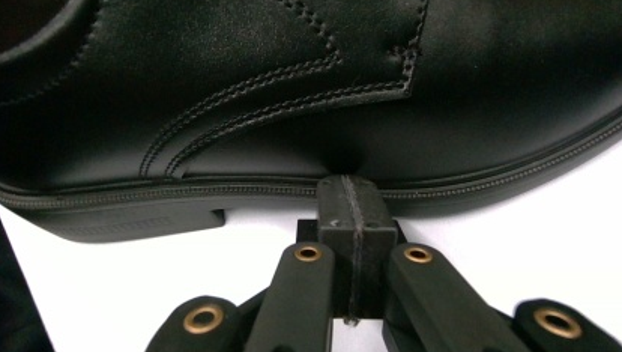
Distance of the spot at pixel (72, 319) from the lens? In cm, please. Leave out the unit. 15.4
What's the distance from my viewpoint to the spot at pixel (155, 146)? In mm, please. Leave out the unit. 120
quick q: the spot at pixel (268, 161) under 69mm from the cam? No.
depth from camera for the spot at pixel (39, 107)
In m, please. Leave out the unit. 0.106
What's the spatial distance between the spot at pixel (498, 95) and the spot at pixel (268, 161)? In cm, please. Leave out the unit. 8.3
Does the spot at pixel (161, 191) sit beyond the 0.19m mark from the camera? No.
